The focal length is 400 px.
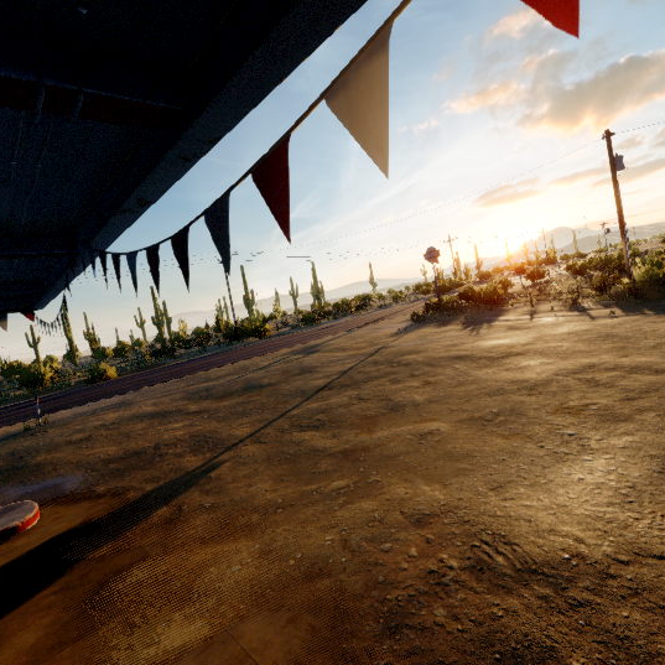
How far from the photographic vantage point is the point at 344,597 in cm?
406

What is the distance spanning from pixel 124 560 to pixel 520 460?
5.79m

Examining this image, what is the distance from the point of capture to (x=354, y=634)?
3636 mm

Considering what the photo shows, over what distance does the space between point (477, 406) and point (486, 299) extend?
19.2m

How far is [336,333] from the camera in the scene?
87.8 feet

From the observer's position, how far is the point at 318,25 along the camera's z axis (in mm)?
1557

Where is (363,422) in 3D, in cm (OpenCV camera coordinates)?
(72, 206, 912)

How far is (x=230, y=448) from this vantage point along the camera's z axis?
9.09m

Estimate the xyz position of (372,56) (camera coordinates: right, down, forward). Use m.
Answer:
(0.11, -0.78, 1.09)

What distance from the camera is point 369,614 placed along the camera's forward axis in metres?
3.79

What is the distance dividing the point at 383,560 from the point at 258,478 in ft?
11.2

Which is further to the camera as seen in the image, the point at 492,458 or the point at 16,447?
the point at 16,447

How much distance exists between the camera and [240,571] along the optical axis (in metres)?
4.78

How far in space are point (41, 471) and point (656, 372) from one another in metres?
14.5

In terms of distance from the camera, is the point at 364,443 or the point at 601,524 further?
the point at 364,443

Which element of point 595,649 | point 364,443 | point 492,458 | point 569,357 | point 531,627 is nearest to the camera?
point 595,649

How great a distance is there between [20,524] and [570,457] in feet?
29.5

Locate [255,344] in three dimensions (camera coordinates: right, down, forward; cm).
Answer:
(-591, 93, 3088)

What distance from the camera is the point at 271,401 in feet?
41.4

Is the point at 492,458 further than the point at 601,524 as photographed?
Yes

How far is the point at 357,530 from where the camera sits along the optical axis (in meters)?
5.10

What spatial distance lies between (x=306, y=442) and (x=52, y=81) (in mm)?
7663

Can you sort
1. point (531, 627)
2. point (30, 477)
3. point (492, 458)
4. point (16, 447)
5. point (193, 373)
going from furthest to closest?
point (193, 373) > point (16, 447) > point (30, 477) > point (492, 458) > point (531, 627)
